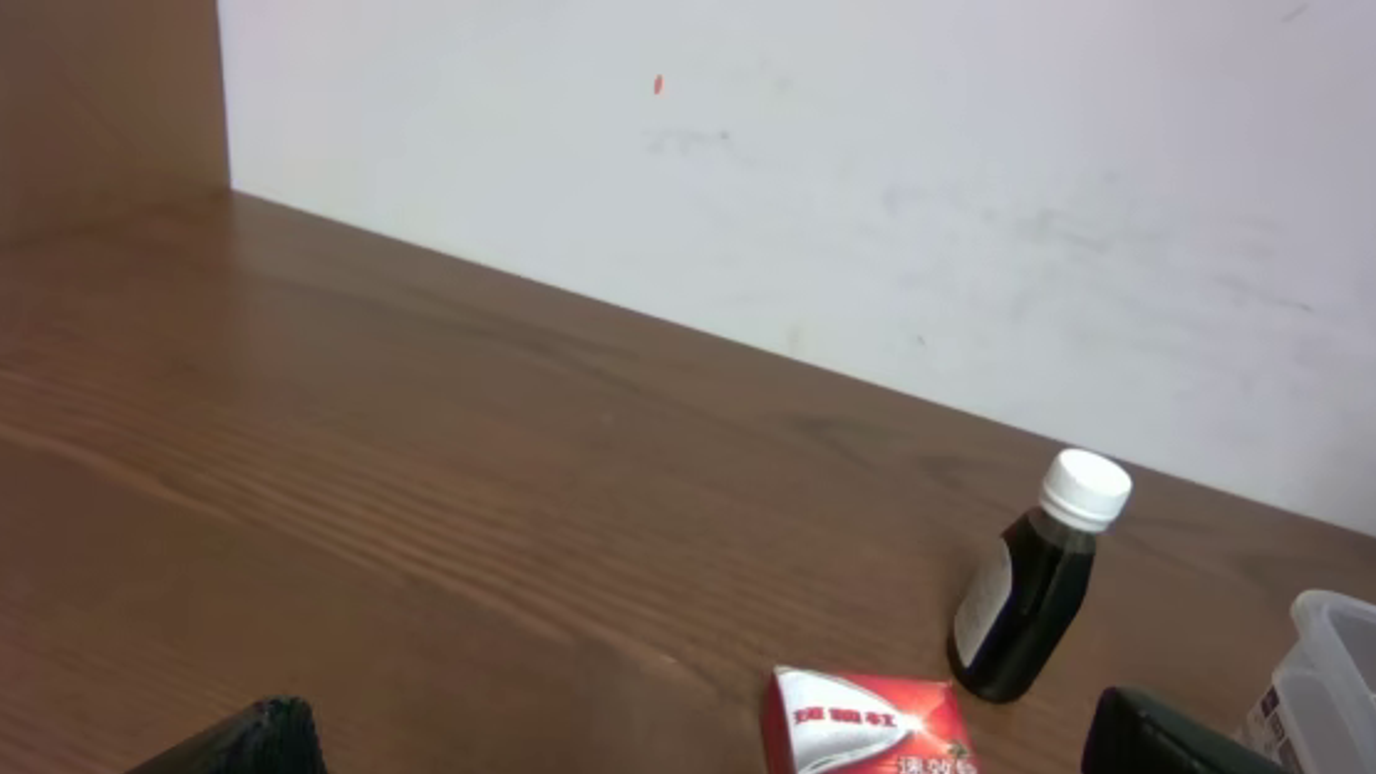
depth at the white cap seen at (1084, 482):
31cm
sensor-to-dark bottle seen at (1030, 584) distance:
33cm
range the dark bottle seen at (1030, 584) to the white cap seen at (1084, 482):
5cm
